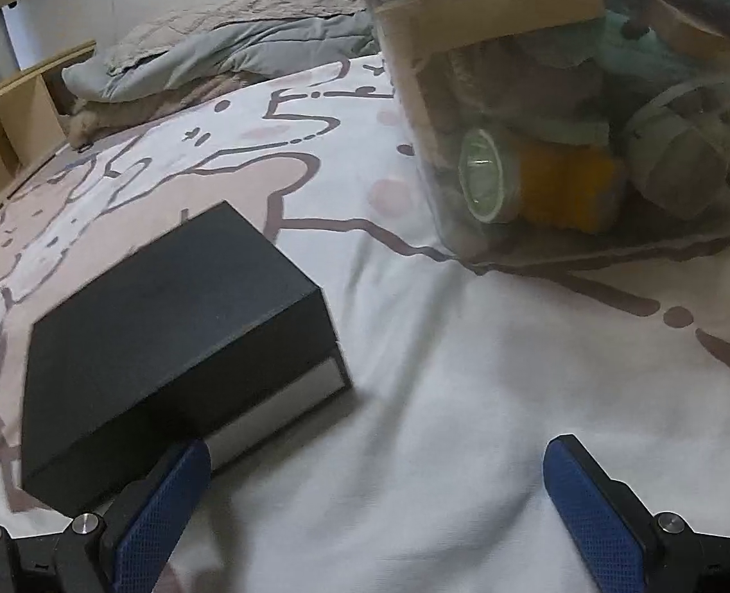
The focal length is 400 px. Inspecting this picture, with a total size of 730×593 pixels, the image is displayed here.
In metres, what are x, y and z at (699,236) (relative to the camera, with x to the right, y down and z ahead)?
(0.173, -0.035, 0.150)

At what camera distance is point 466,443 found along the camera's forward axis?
108 millimetres

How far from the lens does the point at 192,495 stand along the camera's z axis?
9.1cm

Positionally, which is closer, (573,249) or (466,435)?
(466,435)

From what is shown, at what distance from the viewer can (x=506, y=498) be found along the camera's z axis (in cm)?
9.2

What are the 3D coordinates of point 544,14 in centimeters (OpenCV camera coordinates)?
(6.1, -10.0, 10.2)

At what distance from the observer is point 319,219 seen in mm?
228

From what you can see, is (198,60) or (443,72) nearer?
(443,72)

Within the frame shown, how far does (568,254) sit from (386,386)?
0.107m

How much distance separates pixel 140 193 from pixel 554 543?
1.433 feet

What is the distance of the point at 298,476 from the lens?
11.1 cm

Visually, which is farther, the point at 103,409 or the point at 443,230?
the point at 443,230

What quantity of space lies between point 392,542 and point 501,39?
16.7cm

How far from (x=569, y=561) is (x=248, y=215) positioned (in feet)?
0.821

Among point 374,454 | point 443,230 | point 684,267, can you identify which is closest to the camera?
point 374,454

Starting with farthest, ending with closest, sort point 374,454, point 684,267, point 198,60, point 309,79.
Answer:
point 198,60 → point 309,79 → point 684,267 → point 374,454

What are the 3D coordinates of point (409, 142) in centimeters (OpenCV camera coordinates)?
(3.5, -12.5, 30.2)

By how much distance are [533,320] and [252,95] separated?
0.500 metres

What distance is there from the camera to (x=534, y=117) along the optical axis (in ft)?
0.477

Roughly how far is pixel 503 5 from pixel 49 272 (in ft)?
1.332

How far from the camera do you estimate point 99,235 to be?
309 millimetres

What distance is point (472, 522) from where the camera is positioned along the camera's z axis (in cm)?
8.9

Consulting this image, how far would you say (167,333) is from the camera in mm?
108
